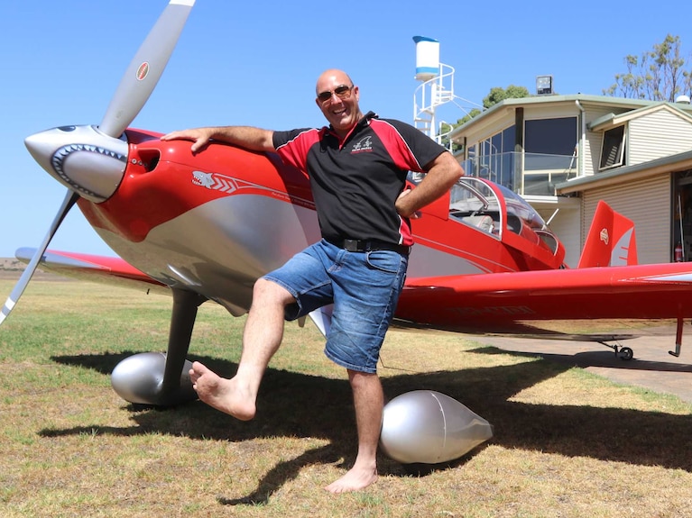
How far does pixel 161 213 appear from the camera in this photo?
3411 millimetres

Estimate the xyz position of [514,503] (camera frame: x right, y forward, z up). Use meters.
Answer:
(0.79, 3.05, -1.15)

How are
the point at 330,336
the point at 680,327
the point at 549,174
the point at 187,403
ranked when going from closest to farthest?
the point at 330,336 → the point at 680,327 → the point at 187,403 → the point at 549,174

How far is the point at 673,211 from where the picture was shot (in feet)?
53.1

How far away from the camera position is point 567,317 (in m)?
4.25

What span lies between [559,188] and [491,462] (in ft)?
56.6

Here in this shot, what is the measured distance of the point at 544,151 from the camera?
68.6ft

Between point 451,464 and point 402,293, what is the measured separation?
3.73 ft

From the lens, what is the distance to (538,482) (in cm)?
335

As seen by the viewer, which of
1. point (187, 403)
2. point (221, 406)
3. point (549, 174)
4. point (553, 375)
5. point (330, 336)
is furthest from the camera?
point (549, 174)

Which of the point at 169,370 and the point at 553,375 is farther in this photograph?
the point at 553,375

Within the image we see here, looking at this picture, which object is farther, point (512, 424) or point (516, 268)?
point (516, 268)

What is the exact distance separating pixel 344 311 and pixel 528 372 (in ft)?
15.9

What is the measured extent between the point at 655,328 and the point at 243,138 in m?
3.01

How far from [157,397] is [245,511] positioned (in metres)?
2.25

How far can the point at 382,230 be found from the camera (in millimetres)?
3194

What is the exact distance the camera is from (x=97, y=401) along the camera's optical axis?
17.1 feet

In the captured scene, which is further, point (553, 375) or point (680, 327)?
point (553, 375)

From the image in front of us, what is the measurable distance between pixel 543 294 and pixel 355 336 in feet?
4.25

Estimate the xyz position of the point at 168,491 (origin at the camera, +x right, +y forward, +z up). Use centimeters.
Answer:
(-84, 308, -110)

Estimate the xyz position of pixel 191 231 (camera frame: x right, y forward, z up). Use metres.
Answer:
(-0.84, 3.52, 0.15)

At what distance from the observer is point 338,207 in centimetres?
323

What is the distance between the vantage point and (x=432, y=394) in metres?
3.64
